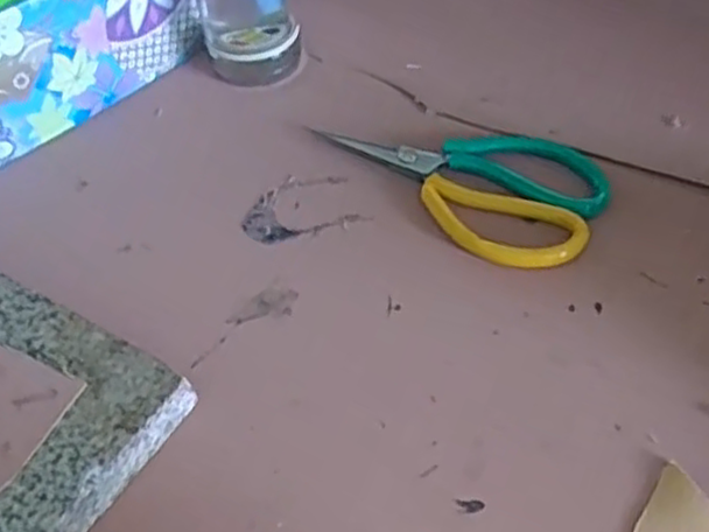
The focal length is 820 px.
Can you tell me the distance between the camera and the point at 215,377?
42.9 centimetres

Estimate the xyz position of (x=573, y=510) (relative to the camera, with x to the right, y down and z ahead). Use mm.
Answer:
(98, 109, 370)

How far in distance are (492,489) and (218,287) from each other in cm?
19.2

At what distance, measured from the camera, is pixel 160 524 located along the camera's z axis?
1.225ft

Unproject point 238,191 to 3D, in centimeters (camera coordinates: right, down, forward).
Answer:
(-7.4, -4.7, 52.0)

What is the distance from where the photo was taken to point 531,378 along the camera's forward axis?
0.420m

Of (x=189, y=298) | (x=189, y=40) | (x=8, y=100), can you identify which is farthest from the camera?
(x=189, y=40)

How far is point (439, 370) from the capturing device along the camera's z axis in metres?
0.425

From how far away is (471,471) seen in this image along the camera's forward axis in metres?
0.387

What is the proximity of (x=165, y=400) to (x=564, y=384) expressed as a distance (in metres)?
0.199

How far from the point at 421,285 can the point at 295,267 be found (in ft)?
0.245

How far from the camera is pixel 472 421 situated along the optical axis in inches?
15.95

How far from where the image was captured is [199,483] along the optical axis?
0.386 m

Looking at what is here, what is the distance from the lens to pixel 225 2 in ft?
1.901

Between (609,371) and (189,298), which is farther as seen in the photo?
(189,298)

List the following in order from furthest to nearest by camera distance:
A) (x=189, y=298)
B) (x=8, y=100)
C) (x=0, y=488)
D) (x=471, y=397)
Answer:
(x=8, y=100) > (x=189, y=298) > (x=471, y=397) > (x=0, y=488)

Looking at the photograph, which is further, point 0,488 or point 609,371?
point 609,371

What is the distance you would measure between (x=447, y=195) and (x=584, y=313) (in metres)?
0.111

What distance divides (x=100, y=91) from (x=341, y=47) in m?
0.181

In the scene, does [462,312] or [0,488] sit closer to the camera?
[0,488]

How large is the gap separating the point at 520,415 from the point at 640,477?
0.061 metres

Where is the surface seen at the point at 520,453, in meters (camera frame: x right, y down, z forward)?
(0.079, 0.089, 0.391)

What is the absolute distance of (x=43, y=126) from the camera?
1.828ft
